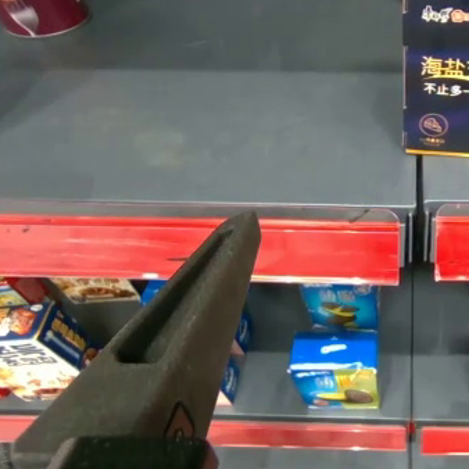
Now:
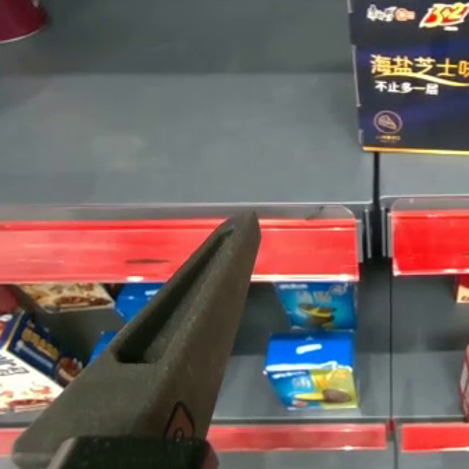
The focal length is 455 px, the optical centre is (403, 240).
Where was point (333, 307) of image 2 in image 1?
[356, 307]
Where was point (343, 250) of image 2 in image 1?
[385, 254]
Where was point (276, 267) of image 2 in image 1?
[316, 269]
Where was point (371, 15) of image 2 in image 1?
[426, 16]
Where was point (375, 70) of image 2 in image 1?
[425, 71]
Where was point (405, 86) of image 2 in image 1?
[455, 89]
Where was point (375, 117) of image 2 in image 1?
[420, 119]
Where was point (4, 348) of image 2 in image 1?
[35, 338]
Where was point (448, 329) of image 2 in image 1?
out of view
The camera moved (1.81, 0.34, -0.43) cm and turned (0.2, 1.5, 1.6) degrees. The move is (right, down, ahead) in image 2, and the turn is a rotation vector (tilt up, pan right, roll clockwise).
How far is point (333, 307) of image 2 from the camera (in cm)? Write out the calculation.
In image 1: (356, 307)
Lens distortion: small
Without the rotation = (356, 307) rotated by (-0.2, -1.5, -1.6) degrees = (346, 310)
Shift in x = 346 − 333 = 13 px
Pixels from centre = 346 − 403 = -57 px
Depth = (focal length × move right − pixels from centre × move ahead) / shift = (455 × 1.81 − (-57) × (-0.43)) / 13 = (823.55 − 24.51) / 13 = 799.04 / 13 = 61.5 cm
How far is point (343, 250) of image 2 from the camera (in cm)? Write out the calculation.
In image 1: (385, 254)
Lens distortion: small
Without the rotation = (385, 254) rotated by (-0.2, -1.5, -1.6) degrees = (373, 256)
Shift in x = 373 − 343 = 30 px
Pixels from centre = 373 − 403 = -30 px
Depth = (focal length × move right − pixels from centre × move ahead) / shift = (455 × 1.81 − (-30) × (-0.43)) / 30 = (823.55 − 12.9) / 30 = 810.65 / 30 = 27.0 cm
